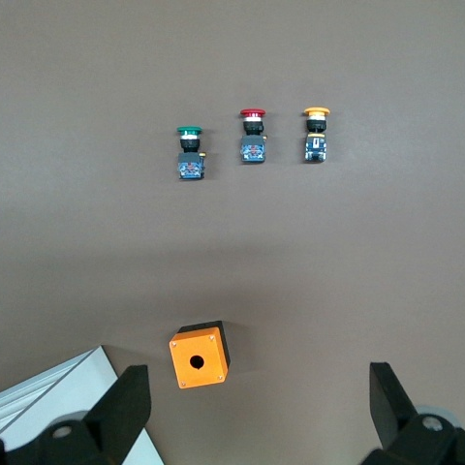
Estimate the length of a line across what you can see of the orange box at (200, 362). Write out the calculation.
Real size ≈ 9.5 cm
Edges: (194, 324), (205, 385)
Size in pixels = √((205 - 194)² + (385 - 324)²) = 62 px
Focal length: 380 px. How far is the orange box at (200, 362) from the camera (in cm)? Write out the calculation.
Distance from the camera = focal length · real size / size in pixels = 380 · 9.5 / 62 = 58.2 cm
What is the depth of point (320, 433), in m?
0.65
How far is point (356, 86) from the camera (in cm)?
57.5
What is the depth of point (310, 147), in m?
0.56
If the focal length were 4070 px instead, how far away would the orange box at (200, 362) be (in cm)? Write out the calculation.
Distance from the camera = focal length · real size / size in pixels = 4070 · 9.5 / 62 = 623.6 cm
